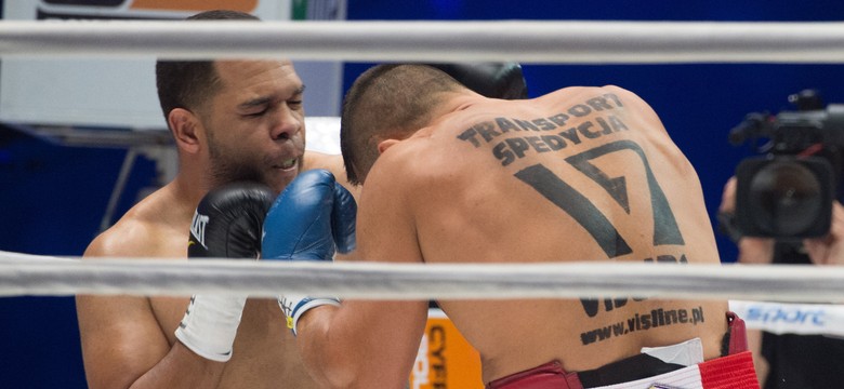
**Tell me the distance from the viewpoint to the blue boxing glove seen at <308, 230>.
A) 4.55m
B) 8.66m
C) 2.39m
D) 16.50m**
C) 2.39m

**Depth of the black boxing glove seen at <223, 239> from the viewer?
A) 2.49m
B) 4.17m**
A) 2.49m

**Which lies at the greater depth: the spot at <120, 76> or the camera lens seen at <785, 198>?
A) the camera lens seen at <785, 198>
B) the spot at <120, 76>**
B) the spot at <120, 76>

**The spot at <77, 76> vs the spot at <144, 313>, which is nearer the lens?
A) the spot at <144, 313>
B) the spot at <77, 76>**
A) the spot at <144, 313>

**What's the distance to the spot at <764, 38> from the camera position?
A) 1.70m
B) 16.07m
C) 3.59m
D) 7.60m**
A) 1.70m

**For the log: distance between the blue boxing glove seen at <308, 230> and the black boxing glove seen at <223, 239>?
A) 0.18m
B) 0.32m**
A) 0.18m

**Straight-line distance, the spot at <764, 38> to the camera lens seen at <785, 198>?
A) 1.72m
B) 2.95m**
A) 1.72m

